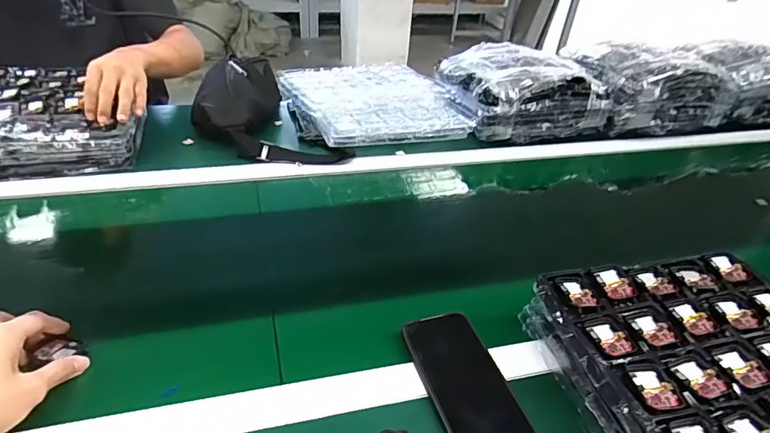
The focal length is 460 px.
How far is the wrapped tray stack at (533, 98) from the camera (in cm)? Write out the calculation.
Edges: (445, 92), (606, 92)
Real size ≈ 34.1 cm
Size in pixels = 606 - 445 = 161 px
Distance = focal length · real size / size in pixels = 460 · 34.1 / 161 = 97.4 cm
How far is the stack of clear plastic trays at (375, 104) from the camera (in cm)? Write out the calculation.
Edges: (297, 133), (470, 120)
Real size ≈ 35.1 cm
Size in pixels = √((470 - 297)² + (133 - 120)²) = 173 px
Distance = focal length · real size / size in pixels = 460 · 35.1 / 173 = 93.3 cm
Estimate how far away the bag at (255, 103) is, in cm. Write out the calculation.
Edges: (231, 54), (332, 164)
Real size ≈ 27.1 cm
Size in pixels = √((332 - 231)² + (164 - 54)²) = 149 px
Distance = focal length · real size / size in pixels = 460 · 27.1 / 149 = 83.7 cm
